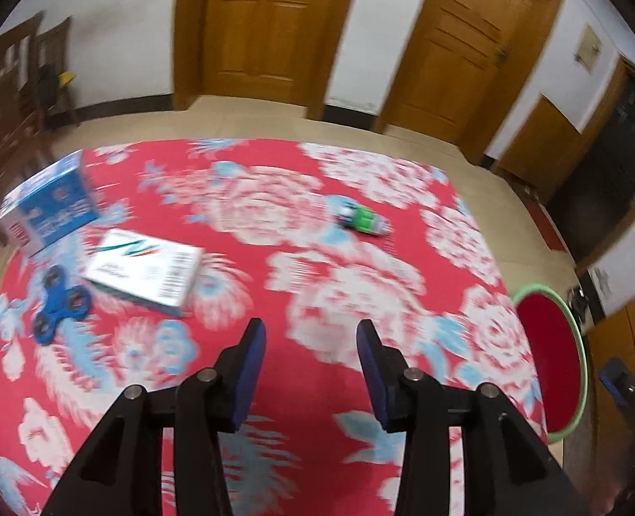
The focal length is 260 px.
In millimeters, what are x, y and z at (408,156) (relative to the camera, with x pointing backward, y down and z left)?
(-1515, -654, -582)

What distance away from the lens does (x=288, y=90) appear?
4.952 feet

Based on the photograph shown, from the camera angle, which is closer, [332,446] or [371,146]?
[332,446]

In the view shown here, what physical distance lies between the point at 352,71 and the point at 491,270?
4.880 feet

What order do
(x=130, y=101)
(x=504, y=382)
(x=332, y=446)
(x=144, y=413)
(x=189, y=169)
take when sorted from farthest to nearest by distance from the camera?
(x=130, y=101) → (x=189, y=169) → (x=504, y=382) → (x=332, y=446) → (x=144, y=413)

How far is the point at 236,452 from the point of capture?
0.121 m

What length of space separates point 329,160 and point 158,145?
0.732 ft

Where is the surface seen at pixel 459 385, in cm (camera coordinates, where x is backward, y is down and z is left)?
(-17.3, 10.4, -11.7)

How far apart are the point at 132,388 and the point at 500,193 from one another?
2237 mm

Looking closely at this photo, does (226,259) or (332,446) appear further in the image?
(226,259)

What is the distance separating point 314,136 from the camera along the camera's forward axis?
1.393m

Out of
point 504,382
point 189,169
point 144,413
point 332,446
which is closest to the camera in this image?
point 144,413

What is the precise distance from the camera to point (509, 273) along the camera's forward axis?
1124mm

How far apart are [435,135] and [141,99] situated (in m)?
2.254

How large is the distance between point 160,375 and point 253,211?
0.523 ft

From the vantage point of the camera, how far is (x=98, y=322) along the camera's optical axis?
0.140 meters

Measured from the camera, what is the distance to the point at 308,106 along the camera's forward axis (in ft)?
4.815

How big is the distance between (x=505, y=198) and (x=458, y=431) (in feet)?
6.900

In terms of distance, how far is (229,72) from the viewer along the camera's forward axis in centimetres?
138.6

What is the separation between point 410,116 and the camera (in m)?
1.699

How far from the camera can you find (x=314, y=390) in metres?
0.155

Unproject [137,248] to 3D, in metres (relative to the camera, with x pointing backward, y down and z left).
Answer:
(-0.162, -0.007, 0.135)

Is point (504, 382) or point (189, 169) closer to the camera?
point (504, 382)
